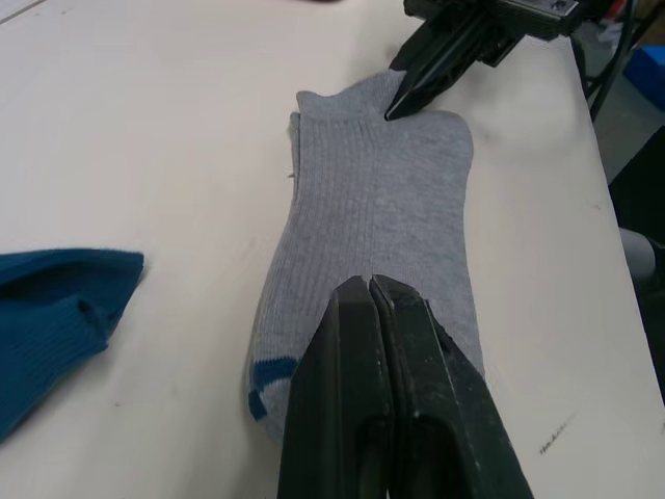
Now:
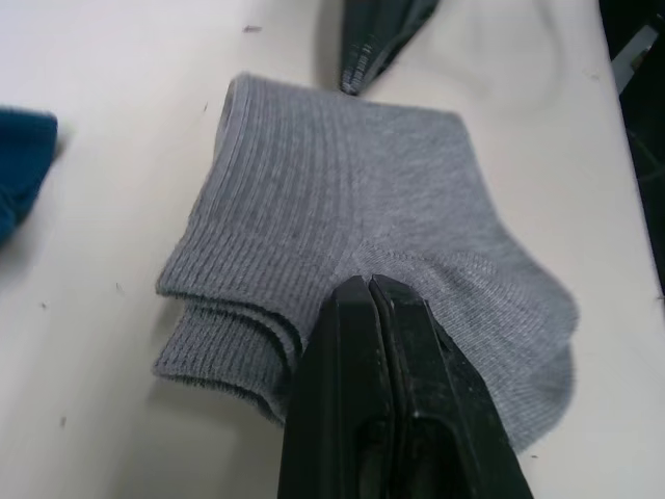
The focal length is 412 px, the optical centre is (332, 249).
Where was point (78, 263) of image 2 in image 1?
[145, 368]
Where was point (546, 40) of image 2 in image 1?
[550, 172]
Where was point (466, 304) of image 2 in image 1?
hidden
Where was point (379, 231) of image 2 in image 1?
hidden
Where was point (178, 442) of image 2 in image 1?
out of view
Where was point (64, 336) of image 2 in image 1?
[129, 431]
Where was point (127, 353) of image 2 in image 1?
[177, 450]
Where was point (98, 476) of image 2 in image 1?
out of view
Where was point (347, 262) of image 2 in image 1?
hidden
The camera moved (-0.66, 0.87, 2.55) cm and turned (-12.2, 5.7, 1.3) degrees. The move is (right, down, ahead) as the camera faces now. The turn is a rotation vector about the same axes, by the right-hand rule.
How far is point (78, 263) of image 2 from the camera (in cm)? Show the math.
In image 1: (145, 368)
Lens distortion: small
Without the rotation = (145, 368) rotated by (12.2, -5.7, -1.3) degrees = (104, 285)
Shift in x = 104 - 78 = 26 px
Pixels from centre = 104 - 332 = -228 px
Depth = (focal length * move right - pixels from centre * move ahead) / shift = (412 * (-0.66) - (-228) * 2.55) / 26 = (-271.92 - (-581.4)) / 26 = 309.48 / 26 = 11.9 cm
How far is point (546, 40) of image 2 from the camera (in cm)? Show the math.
In image 1: (550, 172)
Lens distortion: small
Without the rotation = (550, 172) rotated by (12.2, -5.7, -1.3) degrees = (509, 77)
Shift in x = 509 - 546 = -37 px
Pixels from centre = 509 - 332 = 177 px
Depth = (focal length * move right - pixels from centre * move ahead) / shift = (412 * (-0.66) - 177 * 2.55) / (-37) = (-271.92 - 451.35) / (-37) = -723.27 / (-37) = 19.5 cm
